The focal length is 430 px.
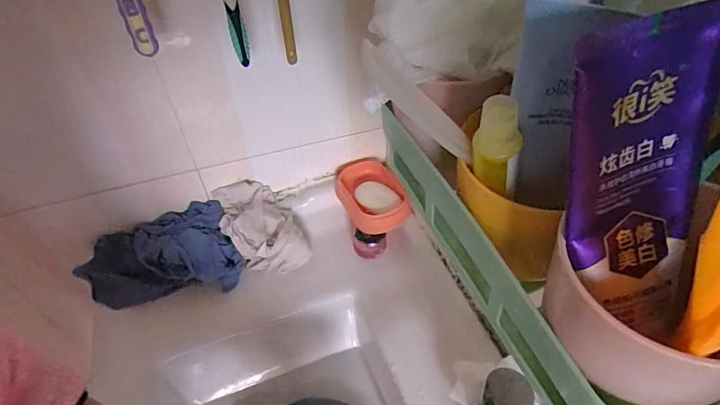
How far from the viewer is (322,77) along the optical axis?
599 millimetres

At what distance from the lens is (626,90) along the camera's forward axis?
132mm

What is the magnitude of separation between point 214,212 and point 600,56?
1.981ft

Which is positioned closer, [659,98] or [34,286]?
[659,98]

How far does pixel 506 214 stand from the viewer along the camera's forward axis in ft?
0.685

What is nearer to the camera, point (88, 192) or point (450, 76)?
point (450, 76)

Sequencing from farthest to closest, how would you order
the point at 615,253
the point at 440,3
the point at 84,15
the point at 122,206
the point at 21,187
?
the point at 122,206 → the point at 21,187 → the point at 84,15 → the point at 440,3 → the point at 615,253

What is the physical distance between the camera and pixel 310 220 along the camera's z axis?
2.291ft

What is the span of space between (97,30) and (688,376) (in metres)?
0.574

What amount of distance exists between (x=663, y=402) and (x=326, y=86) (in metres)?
0.534

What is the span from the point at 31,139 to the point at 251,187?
270mm

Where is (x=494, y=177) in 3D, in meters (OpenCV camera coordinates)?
(0.063, -0.012, 0.200)

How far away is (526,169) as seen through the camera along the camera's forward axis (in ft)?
0.692

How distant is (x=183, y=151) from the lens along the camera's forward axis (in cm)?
60.3

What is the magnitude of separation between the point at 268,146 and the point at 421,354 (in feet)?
1.176

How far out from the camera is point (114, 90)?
530 millimetres

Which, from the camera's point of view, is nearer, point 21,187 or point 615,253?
point 615,253

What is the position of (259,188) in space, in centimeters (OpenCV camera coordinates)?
(-15.5, -2.2, 67.0)

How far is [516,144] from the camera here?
7.37 inches

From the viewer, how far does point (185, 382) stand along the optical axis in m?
0.586

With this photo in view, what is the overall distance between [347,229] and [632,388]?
0.556 meters

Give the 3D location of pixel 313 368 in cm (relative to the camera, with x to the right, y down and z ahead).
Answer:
(-6.7, 23.9, 62.7)

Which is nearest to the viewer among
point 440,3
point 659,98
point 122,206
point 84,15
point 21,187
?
point 659,98
